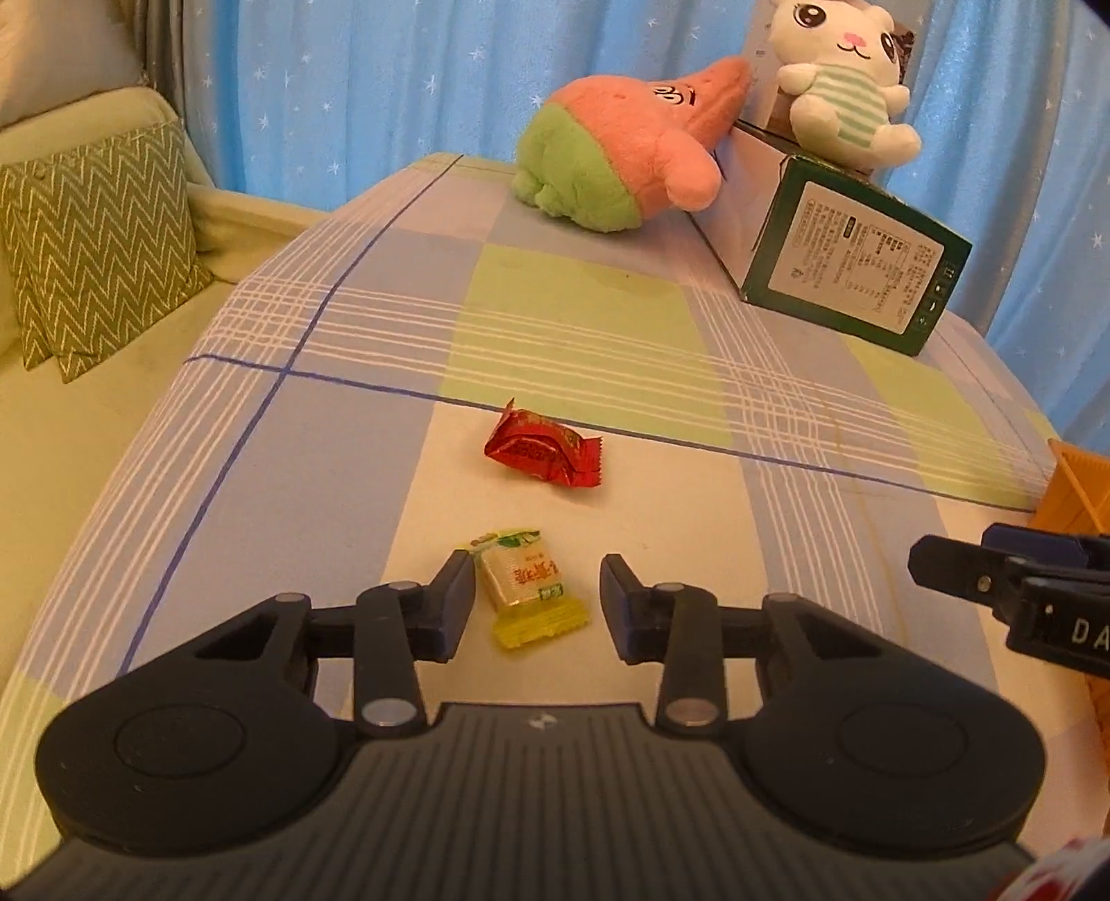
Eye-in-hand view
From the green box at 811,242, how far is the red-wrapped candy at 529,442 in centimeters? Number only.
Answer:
28.8
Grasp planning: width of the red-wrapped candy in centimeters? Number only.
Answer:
2.3
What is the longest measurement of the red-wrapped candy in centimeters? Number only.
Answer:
4.5
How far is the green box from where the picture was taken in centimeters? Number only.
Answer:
33.3
